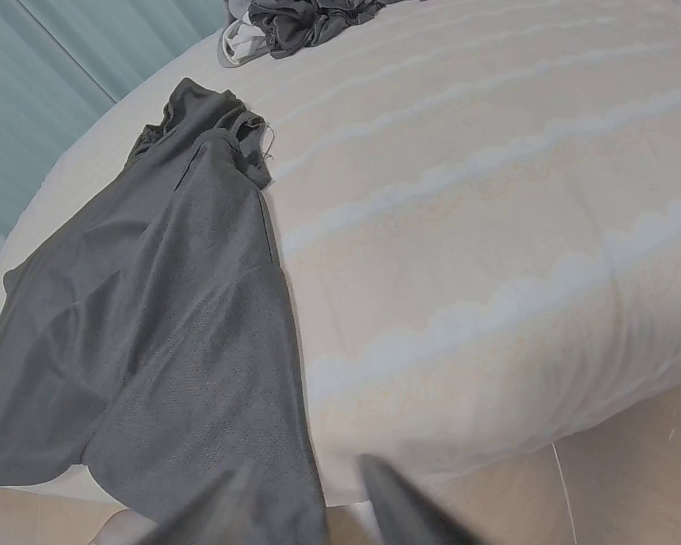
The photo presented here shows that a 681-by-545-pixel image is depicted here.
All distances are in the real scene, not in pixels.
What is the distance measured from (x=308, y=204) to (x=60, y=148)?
2.17 m

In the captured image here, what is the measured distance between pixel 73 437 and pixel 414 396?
0.749 feet

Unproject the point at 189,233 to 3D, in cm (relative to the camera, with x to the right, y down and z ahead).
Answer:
(-9.8, -2.8, 17.7)

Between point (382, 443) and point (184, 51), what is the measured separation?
1825 millimetres

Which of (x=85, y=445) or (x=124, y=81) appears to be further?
(x=124, y=81)

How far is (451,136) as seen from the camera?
0.17m

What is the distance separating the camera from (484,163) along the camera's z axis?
15.1cm

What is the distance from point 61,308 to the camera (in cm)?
21.8

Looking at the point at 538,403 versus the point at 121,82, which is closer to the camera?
the point at 538,403

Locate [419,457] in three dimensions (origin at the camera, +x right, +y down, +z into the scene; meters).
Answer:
(0.037, 0.079, 0.113)

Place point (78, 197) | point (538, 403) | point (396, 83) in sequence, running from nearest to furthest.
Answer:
1. point (538, 403)
2. point (396, 83)
3. point (78, 197)

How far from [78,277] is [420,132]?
33.9cm

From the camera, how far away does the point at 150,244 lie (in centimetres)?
19.8

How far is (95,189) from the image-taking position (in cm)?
38.3

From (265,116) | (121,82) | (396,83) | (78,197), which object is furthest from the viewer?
(121,82)

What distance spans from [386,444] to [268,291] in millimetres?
89

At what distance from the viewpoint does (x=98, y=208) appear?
30.7cm

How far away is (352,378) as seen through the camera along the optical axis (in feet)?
0.38

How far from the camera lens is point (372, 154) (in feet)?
0.60

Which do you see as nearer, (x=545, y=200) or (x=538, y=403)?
(x=538, y=403)

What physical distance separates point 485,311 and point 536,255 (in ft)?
0.12

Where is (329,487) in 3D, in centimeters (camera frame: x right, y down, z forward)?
(-0.2, 9.9, 11.4)

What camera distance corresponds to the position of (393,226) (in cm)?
14.7
